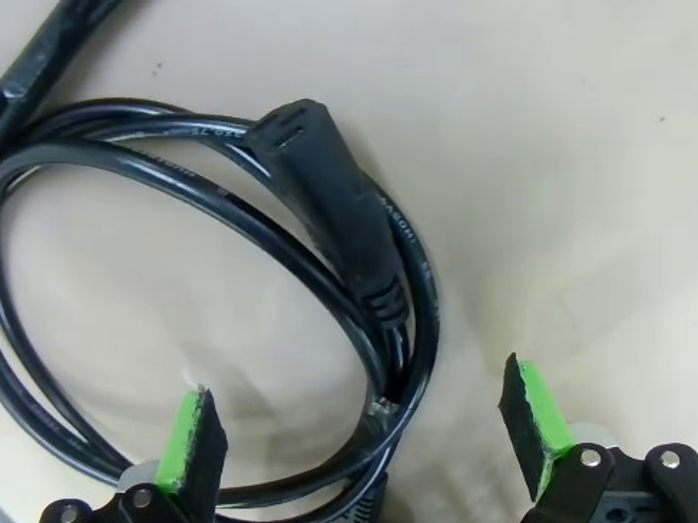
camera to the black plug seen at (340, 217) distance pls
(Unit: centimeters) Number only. 10.5
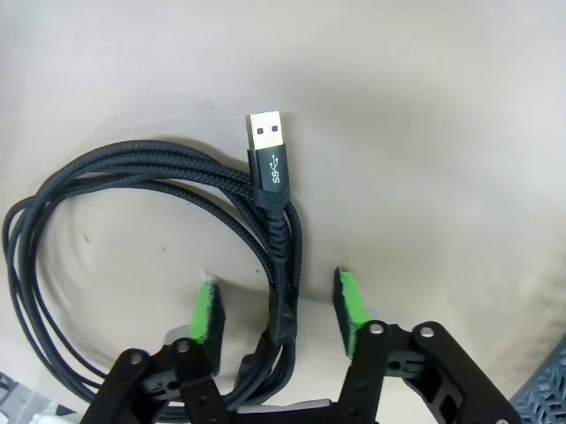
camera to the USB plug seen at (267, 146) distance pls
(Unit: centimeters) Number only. 10.6
